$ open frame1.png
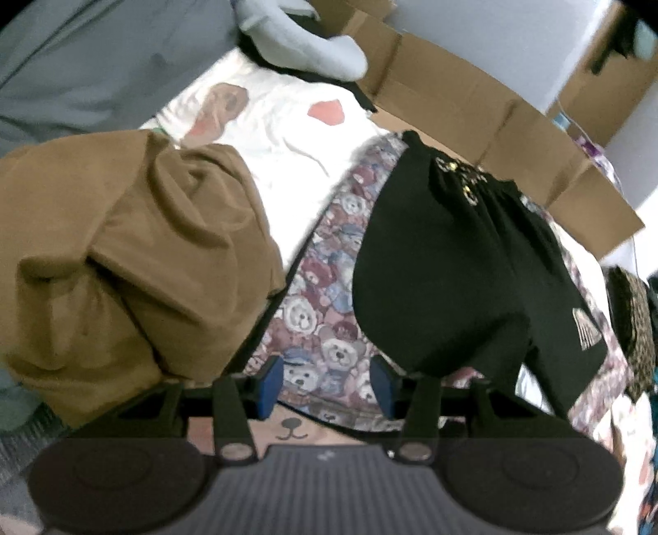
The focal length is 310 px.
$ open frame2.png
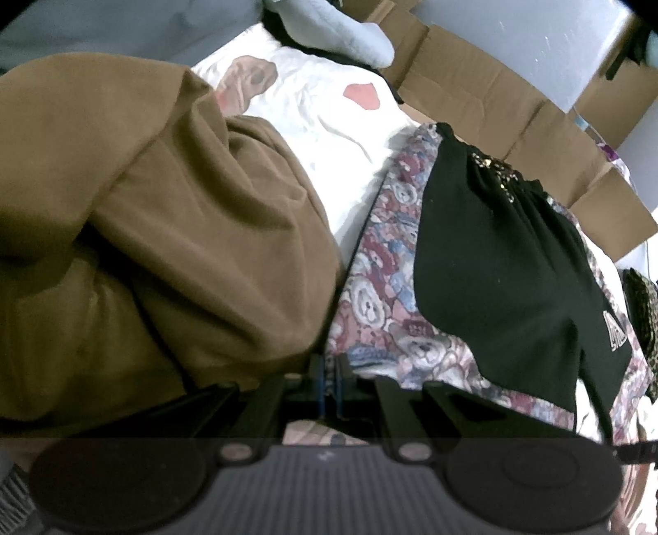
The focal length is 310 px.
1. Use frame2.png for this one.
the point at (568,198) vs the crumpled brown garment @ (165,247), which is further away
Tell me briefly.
The point at (568,198) is farther.
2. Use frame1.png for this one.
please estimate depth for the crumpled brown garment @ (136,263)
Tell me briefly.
Somewhere near 0.182 m.
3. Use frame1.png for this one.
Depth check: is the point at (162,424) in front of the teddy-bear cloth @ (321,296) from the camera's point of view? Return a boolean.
true
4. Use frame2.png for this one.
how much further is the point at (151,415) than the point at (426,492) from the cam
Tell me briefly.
0.023 m, approximately.
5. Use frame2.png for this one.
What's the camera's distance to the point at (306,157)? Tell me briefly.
Depth: 0.346 m.
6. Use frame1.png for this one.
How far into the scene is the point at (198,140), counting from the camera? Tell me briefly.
Looks like 0.412 m.
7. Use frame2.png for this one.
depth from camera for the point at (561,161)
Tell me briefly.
0.501 m, roughly.
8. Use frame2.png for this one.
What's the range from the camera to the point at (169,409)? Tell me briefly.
The depth is 0.070 m.
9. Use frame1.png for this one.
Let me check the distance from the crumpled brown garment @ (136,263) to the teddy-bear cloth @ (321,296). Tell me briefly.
It comes to 0.194 m.
